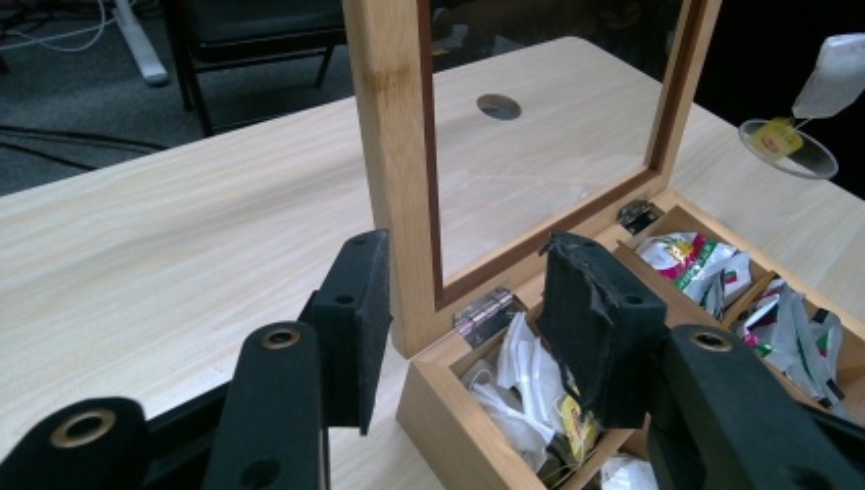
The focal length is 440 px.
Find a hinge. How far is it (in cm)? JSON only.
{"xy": [482, 319], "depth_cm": 21.5}
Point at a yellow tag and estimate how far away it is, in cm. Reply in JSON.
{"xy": [776, 137], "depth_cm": 33.8}
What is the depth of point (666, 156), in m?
0.285
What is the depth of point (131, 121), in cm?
129.1
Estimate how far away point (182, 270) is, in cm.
29.2
